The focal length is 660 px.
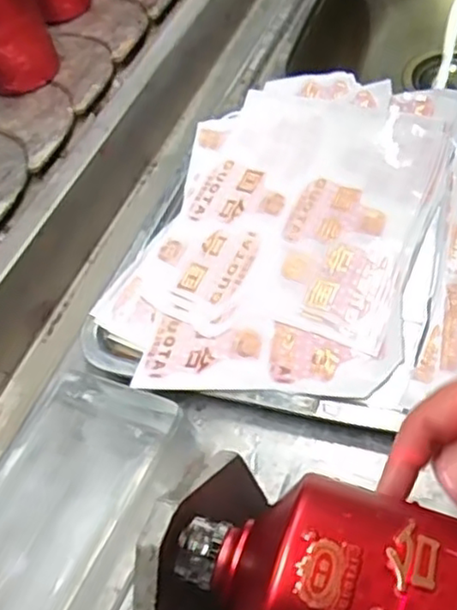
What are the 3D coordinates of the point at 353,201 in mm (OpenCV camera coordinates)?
(99, -81, 509)

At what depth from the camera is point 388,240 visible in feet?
1.573

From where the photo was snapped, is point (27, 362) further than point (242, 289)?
Yes

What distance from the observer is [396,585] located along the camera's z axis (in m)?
0.220

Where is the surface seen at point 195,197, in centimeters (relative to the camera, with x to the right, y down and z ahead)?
(-2.5, -8.6, 54.3)

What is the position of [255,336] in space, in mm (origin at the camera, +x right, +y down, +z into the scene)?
(20, 21, 454)

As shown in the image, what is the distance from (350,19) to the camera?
2.898 ft

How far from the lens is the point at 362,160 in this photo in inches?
21.05

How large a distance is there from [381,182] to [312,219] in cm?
6.6

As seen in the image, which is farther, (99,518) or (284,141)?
(284,141)

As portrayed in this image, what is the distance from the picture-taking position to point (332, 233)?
0.494 meters

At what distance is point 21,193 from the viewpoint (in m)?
0.566

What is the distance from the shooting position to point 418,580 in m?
0.220

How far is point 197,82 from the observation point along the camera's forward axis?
0.697 metres

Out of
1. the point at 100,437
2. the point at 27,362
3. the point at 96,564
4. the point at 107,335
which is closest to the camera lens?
the point at 96,564

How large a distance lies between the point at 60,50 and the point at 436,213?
0.428 meters

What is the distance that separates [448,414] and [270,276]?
223mm

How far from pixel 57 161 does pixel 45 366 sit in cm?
17.6

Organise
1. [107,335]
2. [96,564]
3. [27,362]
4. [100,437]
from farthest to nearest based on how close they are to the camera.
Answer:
[27,362] > [107,335] > [100,437] > [96,564]

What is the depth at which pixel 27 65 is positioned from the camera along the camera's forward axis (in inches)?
24.97

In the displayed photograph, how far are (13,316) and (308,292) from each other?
220mm

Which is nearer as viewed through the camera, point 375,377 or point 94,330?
point 375,377

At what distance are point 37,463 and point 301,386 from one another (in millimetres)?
156
